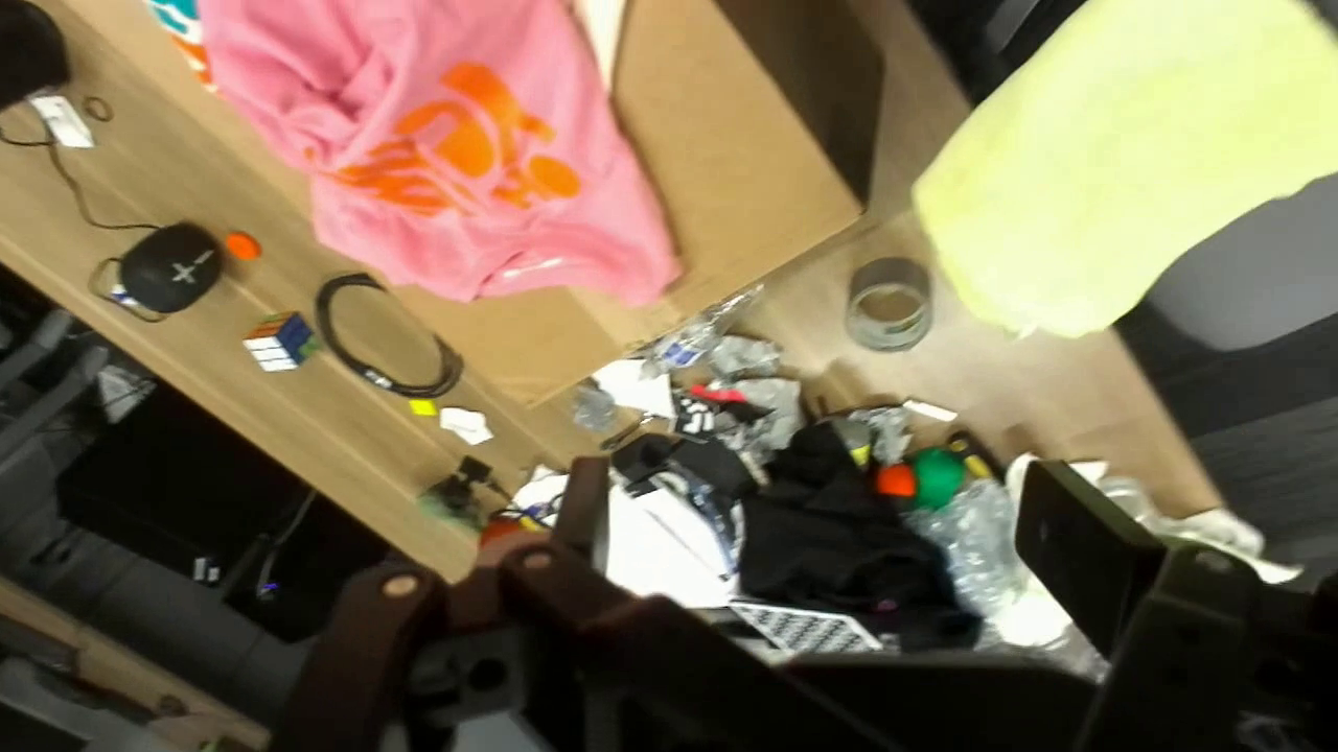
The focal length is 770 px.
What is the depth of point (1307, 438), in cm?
152.5
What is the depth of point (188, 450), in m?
2.396
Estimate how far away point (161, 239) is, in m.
0.980
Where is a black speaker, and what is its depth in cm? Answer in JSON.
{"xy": [174, 266], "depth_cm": 96.9}
